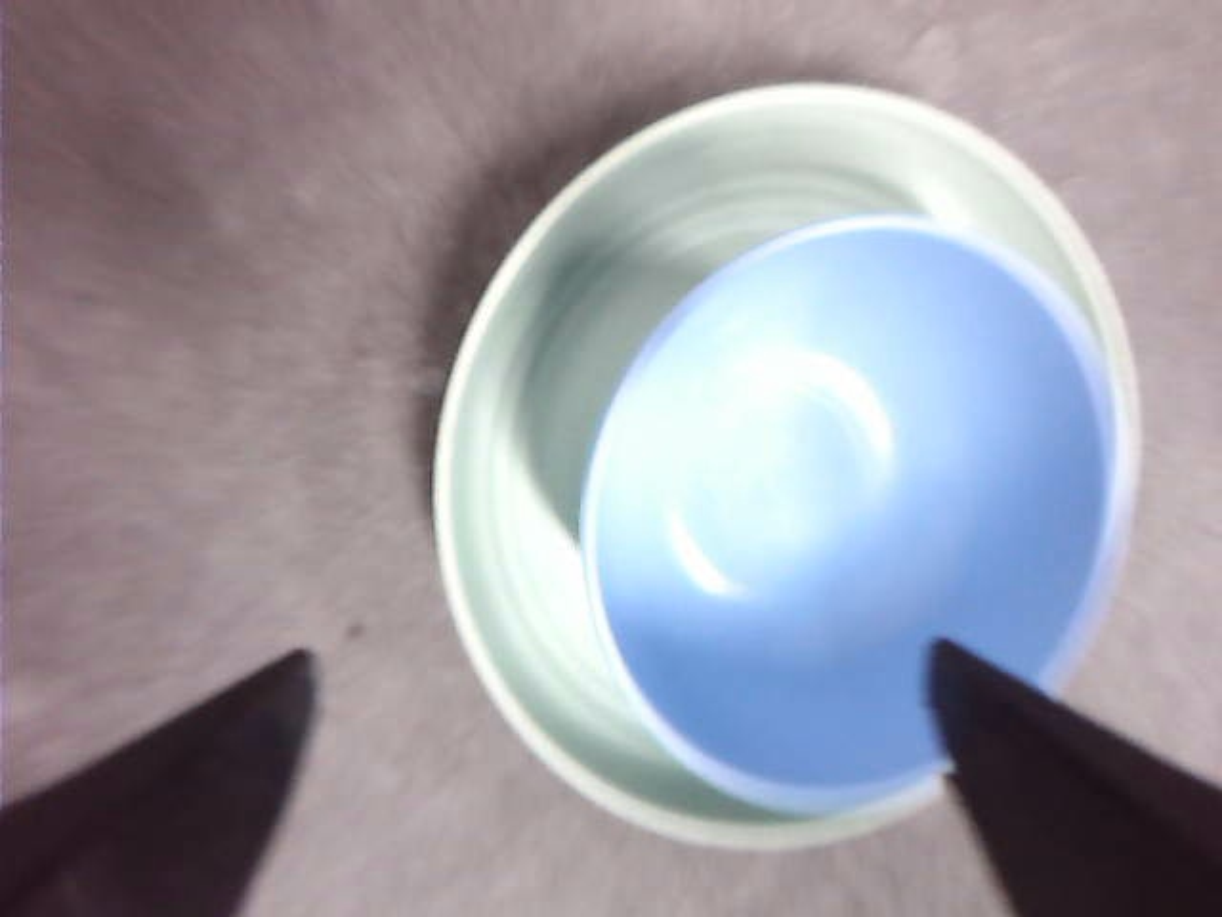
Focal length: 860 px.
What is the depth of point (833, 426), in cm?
25.3
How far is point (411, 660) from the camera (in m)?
0.235
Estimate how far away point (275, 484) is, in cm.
22.0
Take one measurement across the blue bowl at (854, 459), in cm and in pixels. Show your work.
True span: about 14.2 cm
Edges: (624, 683), (1081, 319)
Apparent span = sqrt((1081 - 624)^2 + (683 - 319)^2) = 584 px
